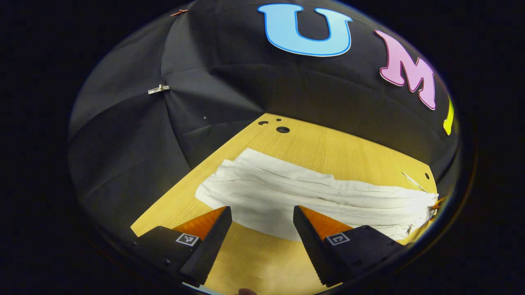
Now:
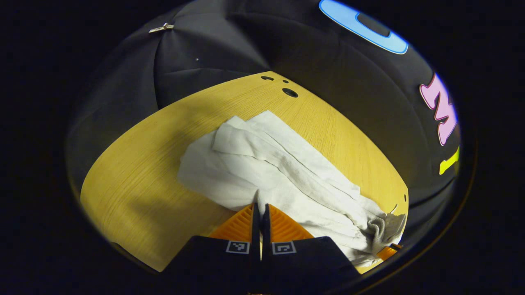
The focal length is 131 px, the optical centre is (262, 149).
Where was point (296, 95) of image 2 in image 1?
[288, 130]
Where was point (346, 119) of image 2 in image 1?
[338, 132]
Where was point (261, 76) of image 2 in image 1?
[258, 122]
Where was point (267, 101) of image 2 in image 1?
[265, 144]
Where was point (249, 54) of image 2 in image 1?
[242, 103]
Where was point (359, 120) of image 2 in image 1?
[350, 128]
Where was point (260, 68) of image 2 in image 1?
[256, 113]
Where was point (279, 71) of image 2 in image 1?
[272, 111]
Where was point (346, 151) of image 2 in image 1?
[338, 160]
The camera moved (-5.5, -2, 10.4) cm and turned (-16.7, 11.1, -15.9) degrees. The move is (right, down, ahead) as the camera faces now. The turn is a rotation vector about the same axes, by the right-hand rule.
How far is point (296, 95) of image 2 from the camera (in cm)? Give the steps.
Match in image 1: (288, 130)
Lens distortion: too large to triangulate
Depth by eye ≈ 36.8 cm
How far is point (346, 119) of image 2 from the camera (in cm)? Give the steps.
Match in image 1: (338, 132)
Lens distortion: too large to triangulate
Depth by eye ≈ 40.5 cm
